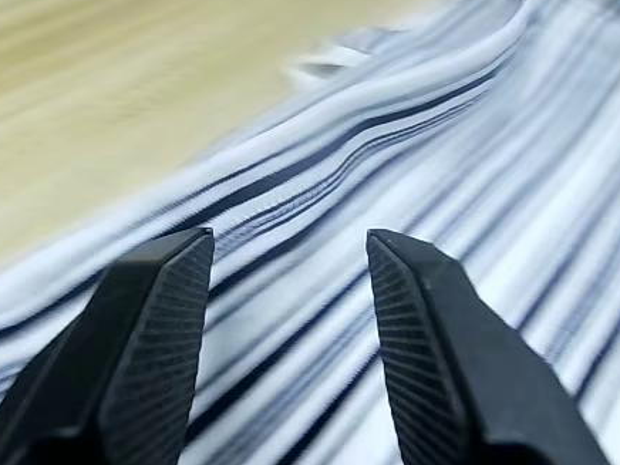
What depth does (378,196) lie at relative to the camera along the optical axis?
157 millimetres

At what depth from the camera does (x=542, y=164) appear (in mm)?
181

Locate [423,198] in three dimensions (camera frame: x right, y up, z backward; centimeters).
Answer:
(4.3, 1.3, -16.2)

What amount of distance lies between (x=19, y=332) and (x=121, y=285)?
58 mm

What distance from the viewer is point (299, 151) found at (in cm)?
14.9

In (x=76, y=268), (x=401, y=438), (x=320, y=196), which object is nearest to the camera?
(x=401, y=438)

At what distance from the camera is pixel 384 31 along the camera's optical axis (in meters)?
0.199

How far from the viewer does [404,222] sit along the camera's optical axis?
15.3 cm

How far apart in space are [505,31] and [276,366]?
0.201 meters

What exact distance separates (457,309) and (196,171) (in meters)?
0.096

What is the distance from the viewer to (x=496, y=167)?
17.7cm

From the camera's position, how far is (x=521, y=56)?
0.702ft

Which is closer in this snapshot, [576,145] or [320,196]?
[320,196]

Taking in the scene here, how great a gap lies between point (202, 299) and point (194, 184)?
5.0 cm

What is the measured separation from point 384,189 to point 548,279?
0.206 feet

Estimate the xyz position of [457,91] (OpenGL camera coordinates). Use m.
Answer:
(0.064, 0.062, -0.188)

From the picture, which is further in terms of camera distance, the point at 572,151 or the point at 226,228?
the point at 572,151

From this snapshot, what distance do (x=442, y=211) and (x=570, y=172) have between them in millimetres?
64

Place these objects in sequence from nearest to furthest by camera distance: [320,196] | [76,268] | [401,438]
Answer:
[401,438] < [76,268] < [320,196]

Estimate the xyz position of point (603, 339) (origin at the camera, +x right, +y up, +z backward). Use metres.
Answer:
(0.093, -0.034, -0.139)

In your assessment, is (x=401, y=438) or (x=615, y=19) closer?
(x=401, y=438)

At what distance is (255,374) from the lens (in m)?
0.115

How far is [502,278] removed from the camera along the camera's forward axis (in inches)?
5.79
